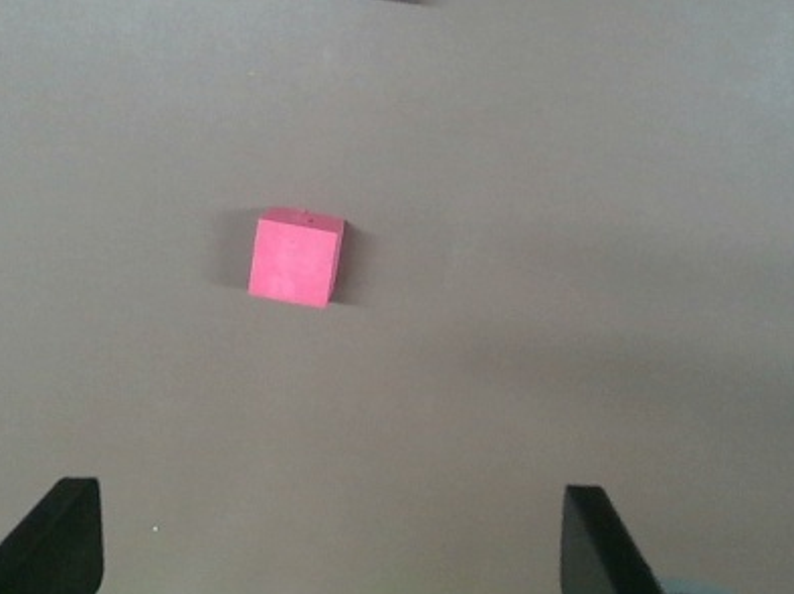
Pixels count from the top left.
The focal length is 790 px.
> Is the red-pink cube at (x=298, y=243) sitting left or right of the fingertips?
left
> To have my jaws aim straight at the red-pink cube at (x=298, y=243), which way in my camera view: up or down?
up
> camera to the red-pink cube at (x=298, y=243) distance pls
Report lengths in m.
0.581m
